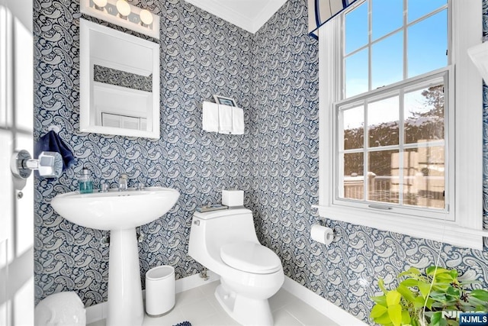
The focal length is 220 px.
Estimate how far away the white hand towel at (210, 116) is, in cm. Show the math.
Opposite edges: (210, 101), (210, 132)
Real size ≈ 25.6 cm
Size in the image = 132 - 101 = 31 px
Distance = focal length × real size / size in the image = 220 × 25.6 / 31 = 181.7 cm
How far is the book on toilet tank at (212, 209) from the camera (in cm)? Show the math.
Opposite edges: (196, 210), (227, 206)
Real size ≈ 26.8 cm
Size in the image = √((227 - 196)² + (210 - 206)²) = 31 px
Distance = focal length × real size / size in the image = 220 × 26.8 / 31 = 190.2 cm
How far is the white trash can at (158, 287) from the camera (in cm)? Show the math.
Opposite edges: (159, 265), (159, 316)
Real size ≈ 34.6 cm
Size in the image = 316 - 265 = 51 px
Distance = focal length × real size / size in the image = 220 × 34.6 / 51 = 149.3 cm
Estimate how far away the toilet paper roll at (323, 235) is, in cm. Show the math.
Opposite edges: (310, 231), (334, 238)
Real size ≈ 16.6 cm
Size in the image = √((334 - 310)² + (238 - 231)²) = 25 px
Distance = focal length × real size / size in the image = 220 × 16.6 / 25 = 146.1 cm
